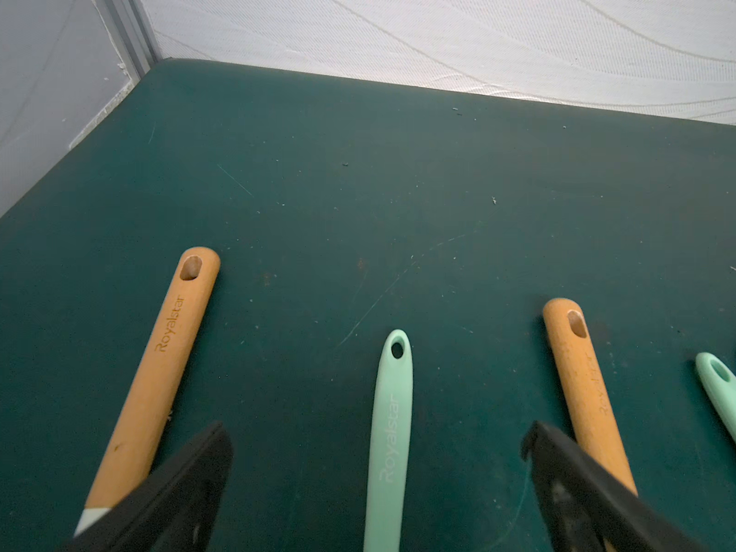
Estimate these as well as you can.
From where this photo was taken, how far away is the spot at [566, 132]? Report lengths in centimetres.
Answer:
32.5 centimetres
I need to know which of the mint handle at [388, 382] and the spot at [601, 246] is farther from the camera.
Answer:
The spot at [601, 246]
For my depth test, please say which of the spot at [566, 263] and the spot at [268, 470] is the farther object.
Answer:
The spot at [566, 263]
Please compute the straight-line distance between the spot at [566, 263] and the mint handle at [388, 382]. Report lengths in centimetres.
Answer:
15.9 centimetres
